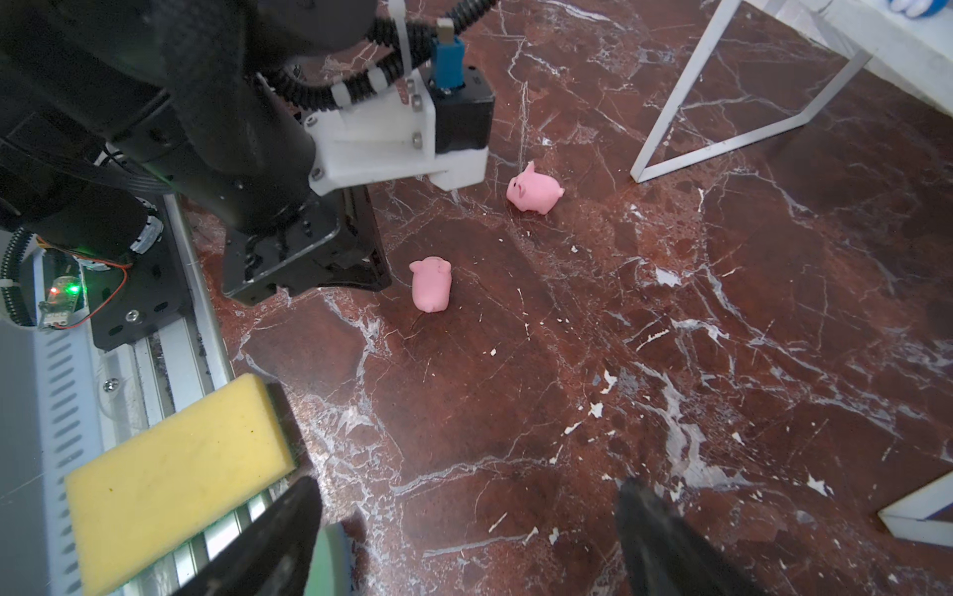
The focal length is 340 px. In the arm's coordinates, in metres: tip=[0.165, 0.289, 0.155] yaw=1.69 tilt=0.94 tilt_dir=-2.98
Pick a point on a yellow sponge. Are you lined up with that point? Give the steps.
Yellow sponge: at (154, 491)
Where the gripper would land if lowered straight down: (472, 486)
Offset right in the image: about -0.195 m
Offset up in the image: about -0.003 m
Image right, in the arm's axes = (cos(yaw), sin(yaw)) = (cos(1.69), sin(1.69)) = (-0.119, 0.993)
Image up, in the arm's axes = (-sin(yaw), cos(yaw)) = (-0.993, -0.119)
Move = offset right * image right + offset up * image up = -0.195 * (-0.119, 0.993) + (-0.003) * (-0.993, -0.119) = (0.026, -0.193) m
Goal = tip + move = (0.165, 0.289) + (0.026, -0.193) = (0.191, 0.096) m
Length of the move = sqrt(0.026^2 + (-0.193)^2) = 0.195 m
Lined up (within 0.02 m)? 0.195 >= 0.02, so no
